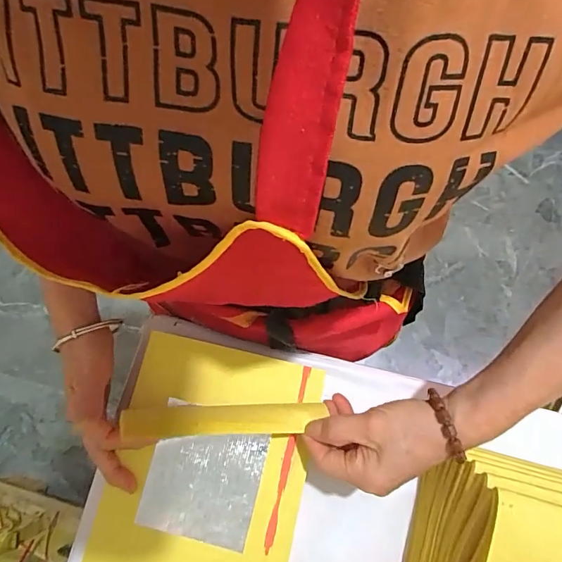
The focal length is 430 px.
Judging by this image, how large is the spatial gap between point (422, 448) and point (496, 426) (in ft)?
0.165

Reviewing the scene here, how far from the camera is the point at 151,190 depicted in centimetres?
17.4

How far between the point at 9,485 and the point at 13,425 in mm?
186

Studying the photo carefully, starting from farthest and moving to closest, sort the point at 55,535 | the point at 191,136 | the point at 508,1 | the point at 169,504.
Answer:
1. the point at 55,535
2. the point at 169,504
3. the point at 191,136
4. the point at 508,1

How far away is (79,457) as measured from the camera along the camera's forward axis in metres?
1.234

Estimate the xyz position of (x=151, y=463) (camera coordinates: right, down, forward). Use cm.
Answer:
(-10.8, 15.1, 34.5)

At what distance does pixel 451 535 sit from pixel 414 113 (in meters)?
0.311

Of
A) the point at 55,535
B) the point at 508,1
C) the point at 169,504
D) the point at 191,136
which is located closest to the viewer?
the point at 508,1

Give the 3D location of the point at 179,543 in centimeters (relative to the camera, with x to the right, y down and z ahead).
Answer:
(-8.1, 20.9, 32.9)

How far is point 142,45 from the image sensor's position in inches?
5.70

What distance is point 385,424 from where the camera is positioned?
11.65 inches

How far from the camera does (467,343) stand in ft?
4.339

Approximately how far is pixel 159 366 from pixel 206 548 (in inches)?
5.94

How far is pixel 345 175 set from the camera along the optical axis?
15.5cm

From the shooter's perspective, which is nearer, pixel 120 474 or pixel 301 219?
pixel 301 219

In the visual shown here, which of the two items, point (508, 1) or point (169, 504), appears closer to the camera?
point (508, 1)

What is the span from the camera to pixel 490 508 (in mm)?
282

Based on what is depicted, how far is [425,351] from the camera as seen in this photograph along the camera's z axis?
131.1cm

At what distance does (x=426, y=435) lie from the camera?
0.944ft

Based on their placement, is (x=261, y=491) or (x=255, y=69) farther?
(x=261, y=491)

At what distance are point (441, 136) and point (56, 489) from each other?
4.588ft

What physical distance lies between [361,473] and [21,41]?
0.966 feet

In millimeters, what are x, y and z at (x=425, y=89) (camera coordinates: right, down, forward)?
(45, -60, 139)
